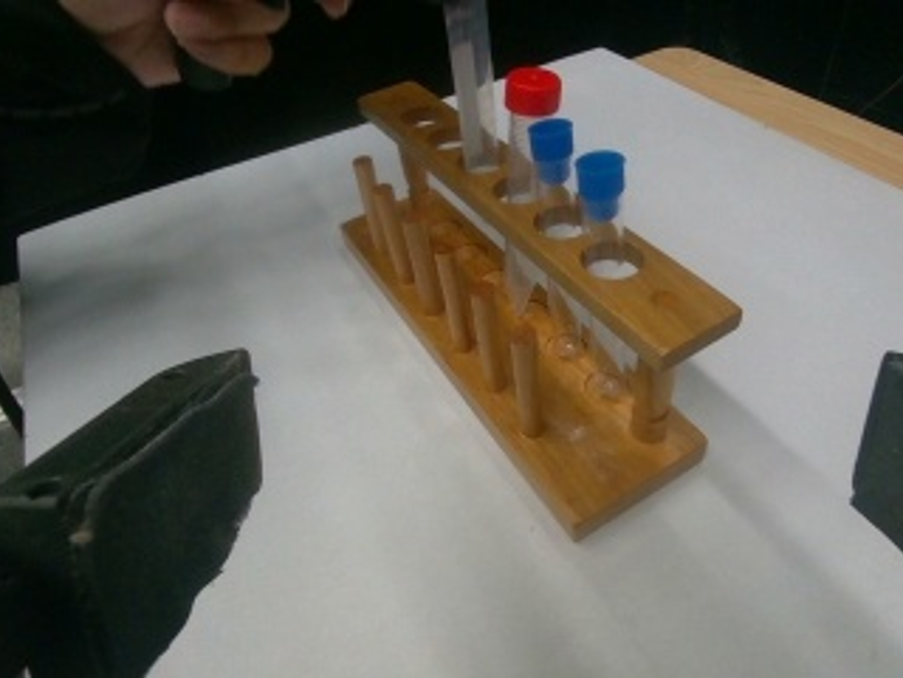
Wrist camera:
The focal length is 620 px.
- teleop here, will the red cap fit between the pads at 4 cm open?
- yes
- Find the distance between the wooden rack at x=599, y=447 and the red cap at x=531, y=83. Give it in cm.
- 14.2 cm
